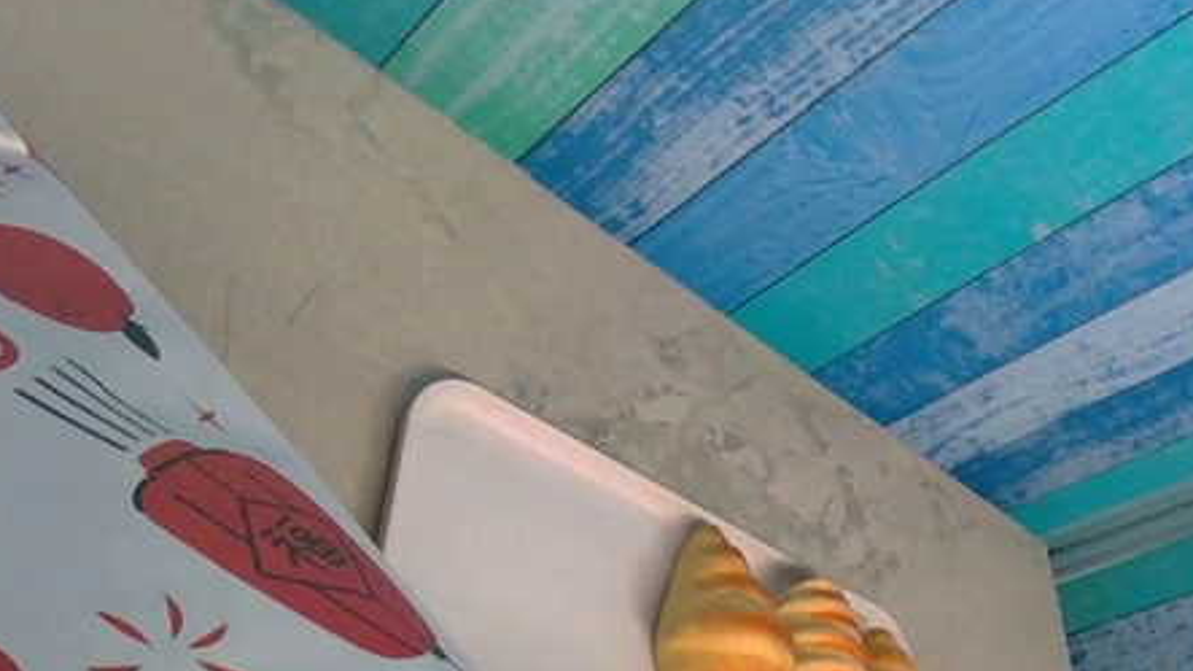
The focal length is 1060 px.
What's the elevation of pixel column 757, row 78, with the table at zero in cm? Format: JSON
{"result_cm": 12.4}
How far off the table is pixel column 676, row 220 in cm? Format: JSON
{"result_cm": 2.1}
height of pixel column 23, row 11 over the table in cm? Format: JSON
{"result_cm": 0.0}
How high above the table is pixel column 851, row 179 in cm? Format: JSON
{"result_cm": 11.7}
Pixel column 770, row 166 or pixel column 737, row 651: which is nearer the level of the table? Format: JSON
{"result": "pixel column 737, row 651"}
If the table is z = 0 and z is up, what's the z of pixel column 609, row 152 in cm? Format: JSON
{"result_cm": 2.9}
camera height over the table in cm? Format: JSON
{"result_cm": 35.0}
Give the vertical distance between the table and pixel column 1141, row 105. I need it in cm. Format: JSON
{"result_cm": 26.8}
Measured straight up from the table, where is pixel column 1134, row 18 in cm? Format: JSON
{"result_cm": 29.1}
